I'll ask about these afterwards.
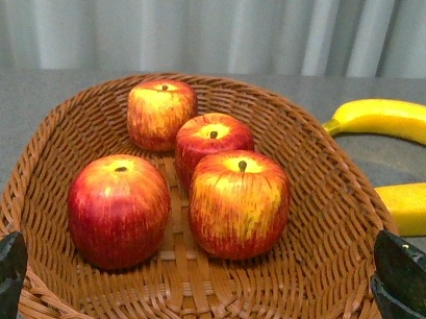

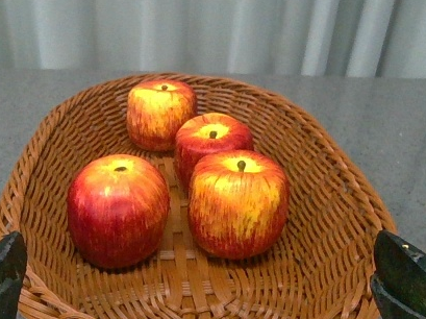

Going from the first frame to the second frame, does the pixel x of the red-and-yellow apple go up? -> no
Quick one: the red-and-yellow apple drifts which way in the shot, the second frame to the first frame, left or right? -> right
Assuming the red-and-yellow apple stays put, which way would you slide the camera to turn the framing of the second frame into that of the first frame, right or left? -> left
